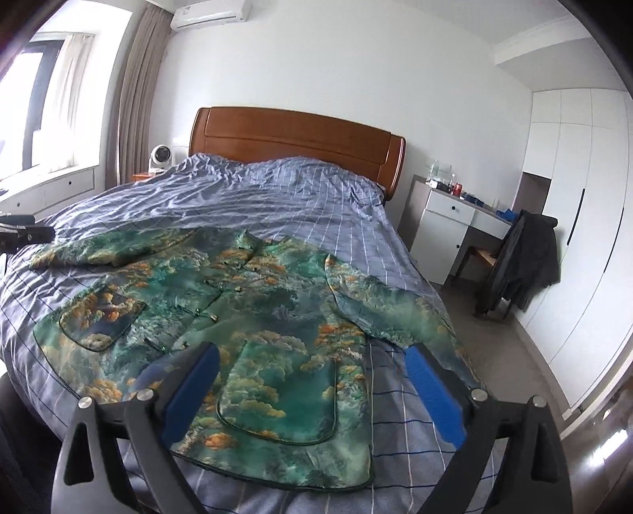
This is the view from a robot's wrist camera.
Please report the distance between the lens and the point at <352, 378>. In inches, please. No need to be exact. About 12 in
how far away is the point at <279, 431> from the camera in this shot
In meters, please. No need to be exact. About 0.23 m
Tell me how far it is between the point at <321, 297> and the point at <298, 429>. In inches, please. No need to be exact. About 11 in
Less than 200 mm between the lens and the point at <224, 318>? No
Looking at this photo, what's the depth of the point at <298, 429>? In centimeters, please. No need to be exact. About 23 cm
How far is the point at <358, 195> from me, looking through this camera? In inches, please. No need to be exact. About 57 in
